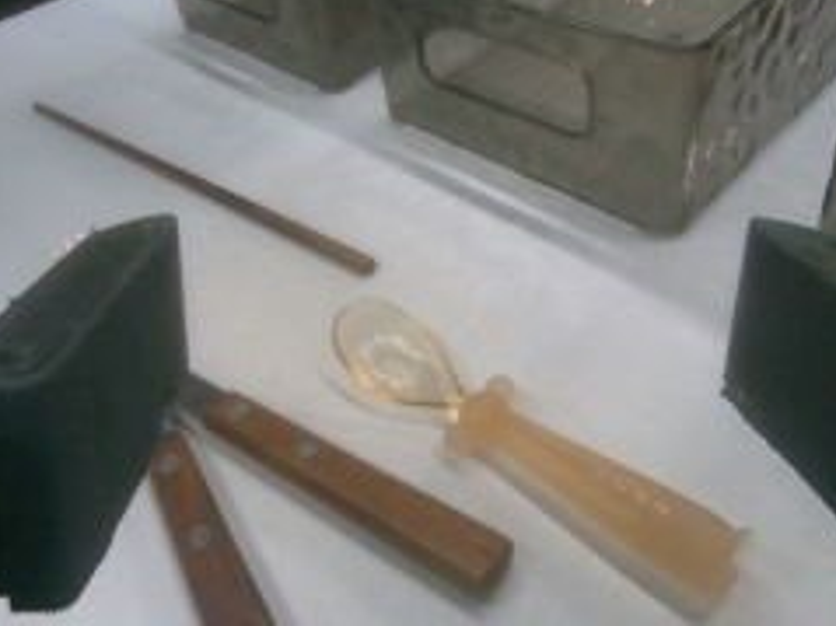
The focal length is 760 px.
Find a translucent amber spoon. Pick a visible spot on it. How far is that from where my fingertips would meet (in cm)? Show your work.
Where the fingertips would meet: at (447, 251), depth ≈ 11.2 cm
Translucent amber spoon: at (648, 529), depth ≈ 18.1 cm
Ahead = object depth − fingertip depth = 18.1 − 11.2 = 6.9 cm
Right of the fingertips ≈ 5.4 cm
Down from the fingertips ≈ 7.1 cm
Total distance = √(ahead² + right² + down²) = √(6.9² + 5.4² + 7.1²) = 11.3 cm
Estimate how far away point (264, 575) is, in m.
0.198
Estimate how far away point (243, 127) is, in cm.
37.4
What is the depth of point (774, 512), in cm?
19.2
